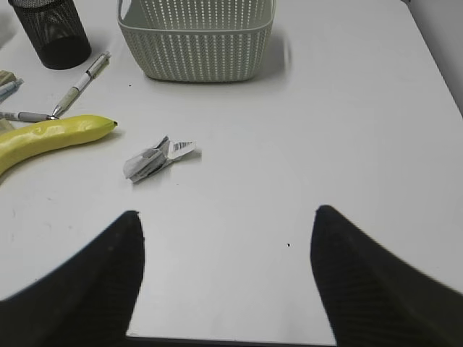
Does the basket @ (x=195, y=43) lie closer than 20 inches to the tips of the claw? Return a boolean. True
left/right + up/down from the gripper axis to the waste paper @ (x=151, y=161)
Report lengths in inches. 3.3 inches left, 3.7 inches down.
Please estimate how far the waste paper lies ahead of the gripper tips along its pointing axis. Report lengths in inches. 10.4 inches.
